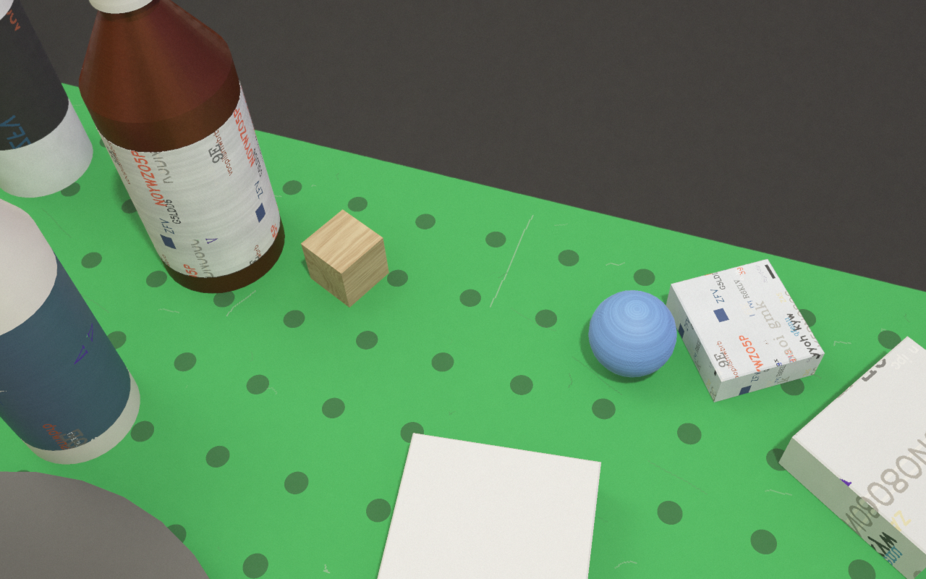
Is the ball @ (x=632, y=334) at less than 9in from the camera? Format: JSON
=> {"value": false}
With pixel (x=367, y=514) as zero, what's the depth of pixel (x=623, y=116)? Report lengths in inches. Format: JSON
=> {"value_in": 40.7}
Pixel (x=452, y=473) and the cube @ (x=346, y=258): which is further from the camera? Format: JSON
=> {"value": "cube @ (x=346, y=258)"}
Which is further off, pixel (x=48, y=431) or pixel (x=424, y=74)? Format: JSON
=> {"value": "pixel (x=424, y=74)"}
